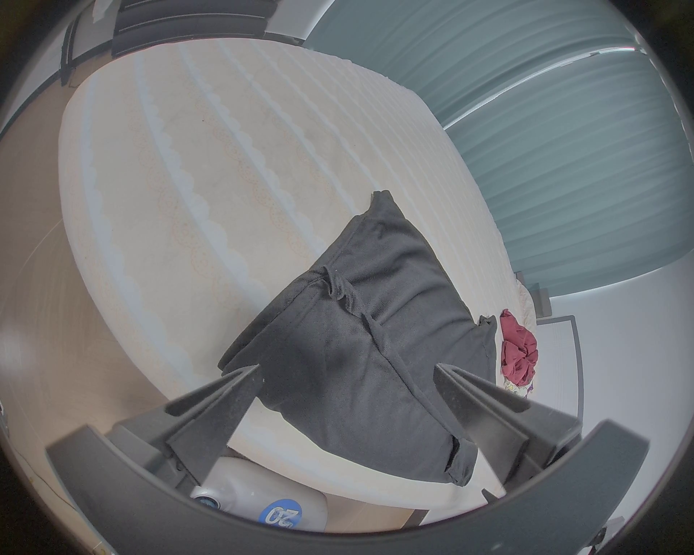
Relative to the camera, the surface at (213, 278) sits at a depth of 4.9 inches.
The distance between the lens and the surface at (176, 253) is 4.3 inches.
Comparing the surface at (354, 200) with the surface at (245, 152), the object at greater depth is the surface at (354, 200).
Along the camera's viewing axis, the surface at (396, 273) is 9.5 inches out.
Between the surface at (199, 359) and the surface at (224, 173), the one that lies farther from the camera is the surface at (224, 173).
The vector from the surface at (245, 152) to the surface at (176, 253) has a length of 4.8 inches.
